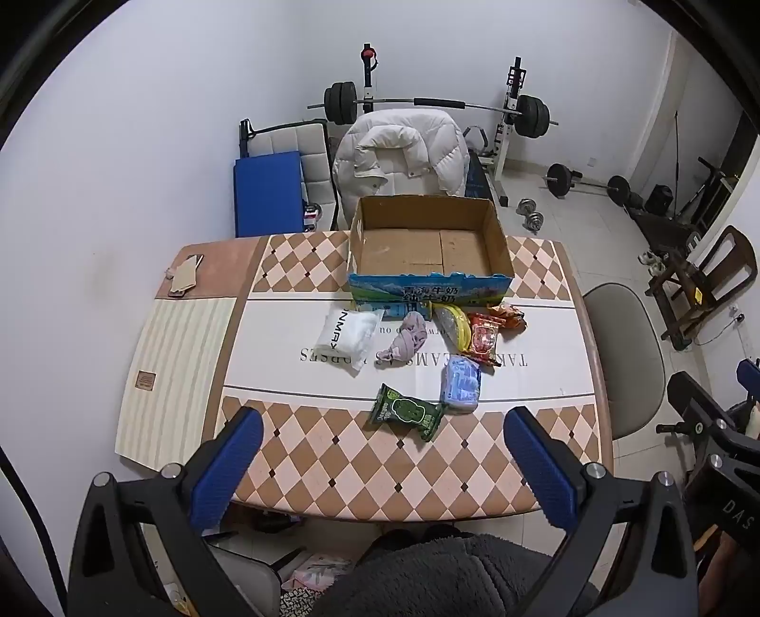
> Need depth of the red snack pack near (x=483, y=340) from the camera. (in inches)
21.1
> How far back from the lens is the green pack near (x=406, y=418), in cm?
46.5
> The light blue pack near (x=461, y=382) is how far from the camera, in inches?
19.6
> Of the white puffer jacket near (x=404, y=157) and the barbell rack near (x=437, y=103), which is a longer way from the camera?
barbell rack
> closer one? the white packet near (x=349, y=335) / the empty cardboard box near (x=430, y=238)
white packet
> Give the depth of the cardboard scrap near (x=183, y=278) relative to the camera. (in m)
0.681
